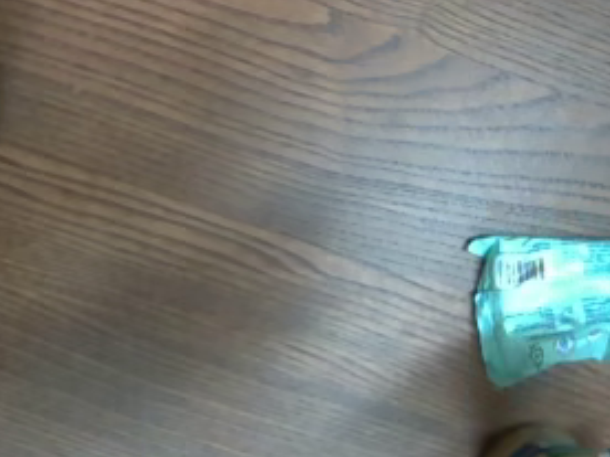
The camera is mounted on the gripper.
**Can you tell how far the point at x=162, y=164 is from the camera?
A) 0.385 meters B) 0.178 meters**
A) 0.385 meters

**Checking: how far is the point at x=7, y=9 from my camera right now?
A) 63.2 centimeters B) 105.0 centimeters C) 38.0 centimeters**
C) 38.0 centimeters

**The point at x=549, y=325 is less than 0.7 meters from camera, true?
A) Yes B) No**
A) Yes

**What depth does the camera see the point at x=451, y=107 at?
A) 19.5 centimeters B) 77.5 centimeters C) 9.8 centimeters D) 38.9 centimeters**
D) 38.9 centimeters

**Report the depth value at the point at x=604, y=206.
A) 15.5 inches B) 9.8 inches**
A) 15.5 inches

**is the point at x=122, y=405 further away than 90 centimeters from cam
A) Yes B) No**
B) No

